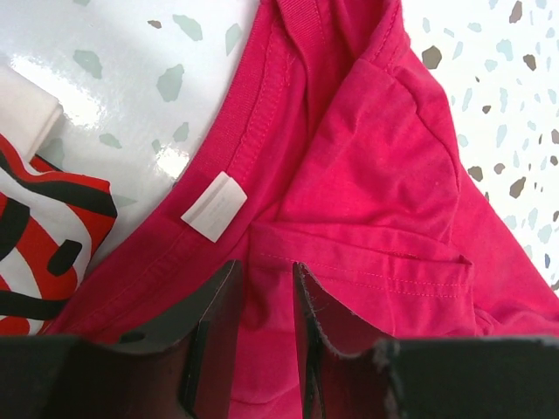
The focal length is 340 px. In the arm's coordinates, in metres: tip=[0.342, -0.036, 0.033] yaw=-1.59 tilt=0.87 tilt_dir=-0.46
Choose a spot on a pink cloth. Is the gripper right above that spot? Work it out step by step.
Pink cloth: at (333, 131)
Where the gripper would land: (256, 263)
Error right in the image ≈ 0.033 m
Error up in the image ≈ 0.061 m
Image right, in the arm's axes = (cos(yaw), sin(yaw)) = (cos(-1.59), sin(-1.59)) = (-0.019, -1.000)
Image up, in the arm's axes = (-sin(yaw), cos(yaw)) = (1.000, -0.019)
Move = error right × image right + error up × image up = 0.033 × (-0.019, -1.000) + 0.061 × (1.000, -0.019) = (0.060, -0.034) m
New position = tip + move = (0.342, -0.036) + (0.060, -0.034) = (0.402, -0.070) m
Distance to move = √(0.060² + (-0.034)²) = 0.069 m
Lined up (within 0.02 m)? 0.069 ≥ 0.02, so no
